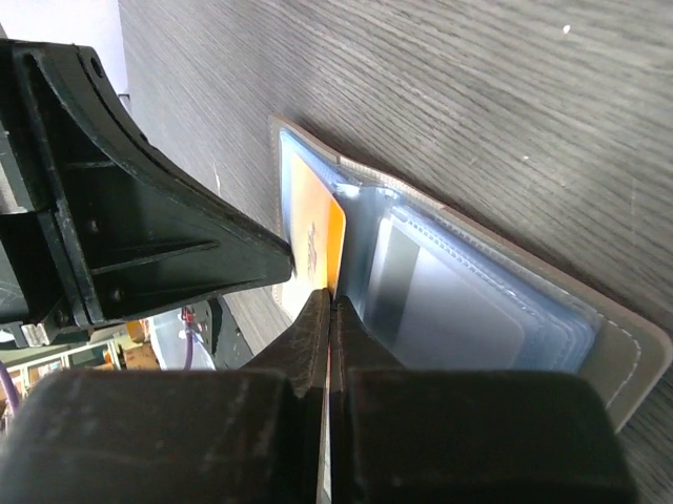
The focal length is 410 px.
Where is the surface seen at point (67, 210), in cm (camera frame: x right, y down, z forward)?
(-9.1, -1.4, 13.8)

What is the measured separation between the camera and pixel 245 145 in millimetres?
228

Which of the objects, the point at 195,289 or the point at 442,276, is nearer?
the point at 442,276

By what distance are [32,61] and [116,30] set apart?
19.17 inches

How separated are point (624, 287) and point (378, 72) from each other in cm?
8.9

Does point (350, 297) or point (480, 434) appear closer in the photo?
point (480, 434)

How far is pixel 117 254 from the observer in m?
0.16

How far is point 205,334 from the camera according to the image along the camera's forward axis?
1.243 ft

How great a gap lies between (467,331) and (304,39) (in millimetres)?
122

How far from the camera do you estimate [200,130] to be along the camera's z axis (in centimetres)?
29.2

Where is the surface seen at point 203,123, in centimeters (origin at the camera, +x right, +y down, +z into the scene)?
(-9.2, -8.8, 28.2)

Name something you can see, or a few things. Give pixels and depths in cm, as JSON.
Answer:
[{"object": "orange credit card", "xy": [315, 236], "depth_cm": 15.1}, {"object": "taupe card holder", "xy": [631, 352], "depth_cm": 7.8}]

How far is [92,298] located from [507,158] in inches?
5.82

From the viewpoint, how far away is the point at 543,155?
88 millimetres

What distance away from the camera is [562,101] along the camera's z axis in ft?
0.27

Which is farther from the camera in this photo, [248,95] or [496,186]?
[248,95]

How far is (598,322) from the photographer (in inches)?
3.19

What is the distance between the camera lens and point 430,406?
0.108 ft
